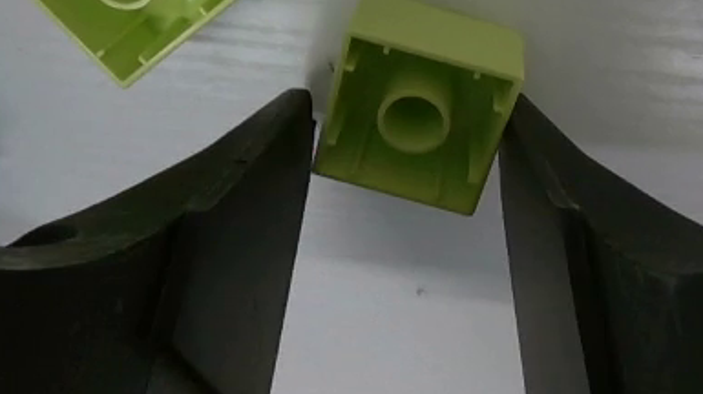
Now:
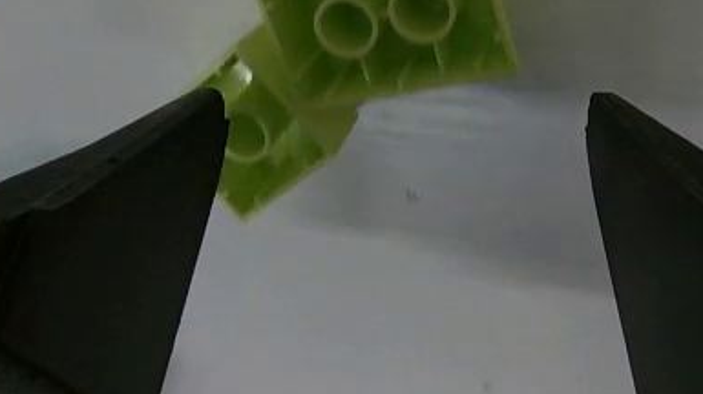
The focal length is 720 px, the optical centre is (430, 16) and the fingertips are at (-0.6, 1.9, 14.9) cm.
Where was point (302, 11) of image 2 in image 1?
out of view
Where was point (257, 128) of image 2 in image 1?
out of view
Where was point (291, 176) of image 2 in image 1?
[184, 28]
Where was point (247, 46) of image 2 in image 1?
out of view
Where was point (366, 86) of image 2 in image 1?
out of view
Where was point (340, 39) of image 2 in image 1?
out of view
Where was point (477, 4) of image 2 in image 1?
out of view
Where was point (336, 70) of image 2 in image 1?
out of view
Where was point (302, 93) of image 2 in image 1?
out of view
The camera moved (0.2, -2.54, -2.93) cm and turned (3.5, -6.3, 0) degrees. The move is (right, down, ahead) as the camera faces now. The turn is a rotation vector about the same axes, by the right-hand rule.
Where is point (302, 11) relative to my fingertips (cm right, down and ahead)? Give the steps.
In image 1: out of view, so can't triangulate
Estimated depth ≈ 14.5 cm
Right of the camera = (x - centre x) * depth / focal length = (302 - 430) * 14.5 / 720 = -2.6 cm
Down from the camera = (y - centre y) * depth / focal length = (11 - 16) * 14.5 / 720 = -0.1 cm
From the fingertips = (right, down, depth) - fingertips = (-2.6, -0.1, 14.5) - (-0.6, 1.9, 14.9) = (-2.0, -2.0, -0.4) cm
Is that point where the fingertips would close? maybe
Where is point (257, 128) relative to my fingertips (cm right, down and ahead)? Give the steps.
In image 1: out of view, so can't triangulate
Estimated depth ≈ 15.8 cm
Right of the camera = (x - centre x) * depth / focal length = (257 - 430) * 15.8 / 720 = -3.8 cm
Down from the camera = (y - centre y) * depth / focal length = (128 - 16) * 15.8 / 720 = 2.5 cm
From the fingertips = (right, down, depth) - fingertips = (-3.8, 2.5, 15.8) - (-0.6, 1.9, 14.9) = (-3.2, 0.6, 0.9) cm
Is that point where the fingertips would close? maybe
